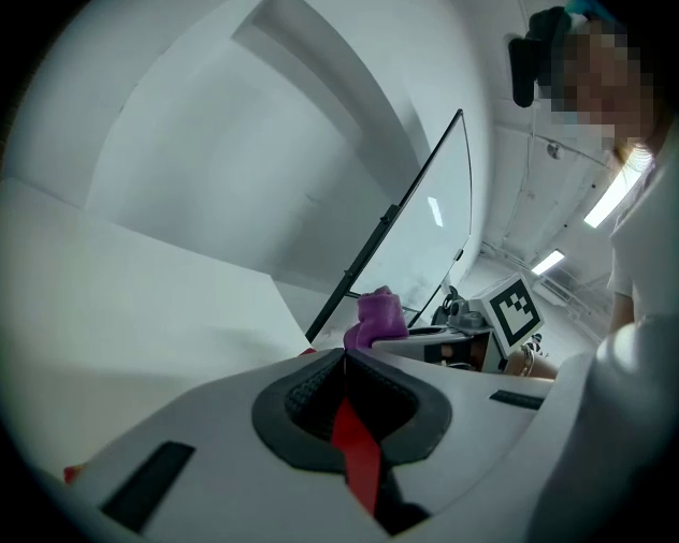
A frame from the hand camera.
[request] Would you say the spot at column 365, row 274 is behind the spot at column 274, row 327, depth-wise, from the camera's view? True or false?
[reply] True.
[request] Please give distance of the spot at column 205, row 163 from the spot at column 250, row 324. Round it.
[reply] A string stretched from the spot at column 205, row 163 to the spot at column 250, row 324 would measure 48 cm.
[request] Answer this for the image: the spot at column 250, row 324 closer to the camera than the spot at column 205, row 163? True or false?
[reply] True.
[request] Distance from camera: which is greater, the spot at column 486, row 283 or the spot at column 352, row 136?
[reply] Of the pair the spot at column 486, row 283 and the spot at column 352, row 136, the one farther out is the spot at column 486, row 283.
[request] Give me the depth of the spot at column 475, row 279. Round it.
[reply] Relative to the camera, the spot at column 475, row 279 sits at a depth of 351 cm.
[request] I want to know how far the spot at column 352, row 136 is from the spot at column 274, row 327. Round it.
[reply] A string stretched from the spot at column 352, row 136 to the spot at column 274, row 327 would measure 73 cm.
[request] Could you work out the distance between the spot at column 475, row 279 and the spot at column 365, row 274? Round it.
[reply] The Euclidean distance from the spot at column 475, row 279 to the spot at column 365, row 274 measures 457 cm.
